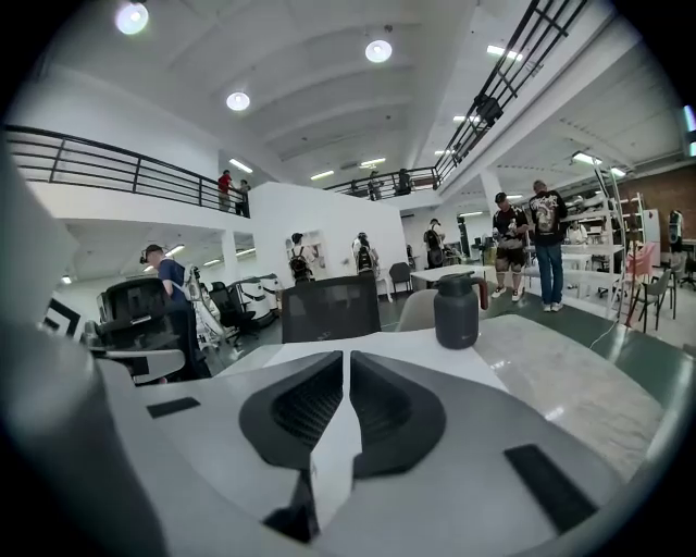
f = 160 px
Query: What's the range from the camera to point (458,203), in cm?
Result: 421.3
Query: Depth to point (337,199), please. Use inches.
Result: 134.1
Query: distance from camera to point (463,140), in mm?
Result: 2467
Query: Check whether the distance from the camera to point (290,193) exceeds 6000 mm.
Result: No
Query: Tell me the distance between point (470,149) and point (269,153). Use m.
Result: 5.853
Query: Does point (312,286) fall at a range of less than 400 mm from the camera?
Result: No
